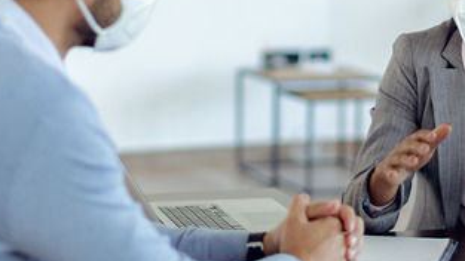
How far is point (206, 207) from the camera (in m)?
2.11
